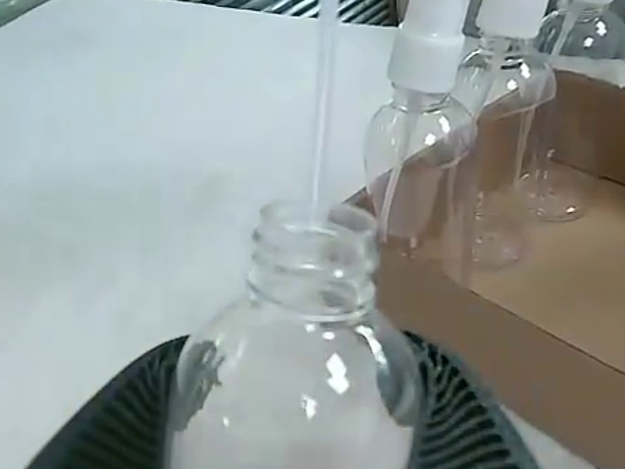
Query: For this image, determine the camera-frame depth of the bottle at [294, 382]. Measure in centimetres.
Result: roughly 10.3 cm
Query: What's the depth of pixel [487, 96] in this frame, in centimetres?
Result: roughly 26.5 cm
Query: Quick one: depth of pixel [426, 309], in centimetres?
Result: roughly 25.5 cm
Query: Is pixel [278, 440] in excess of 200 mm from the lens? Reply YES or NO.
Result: NO
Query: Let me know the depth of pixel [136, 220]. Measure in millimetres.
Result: roughly 374 mm
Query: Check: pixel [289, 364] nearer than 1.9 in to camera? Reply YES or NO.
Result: NO
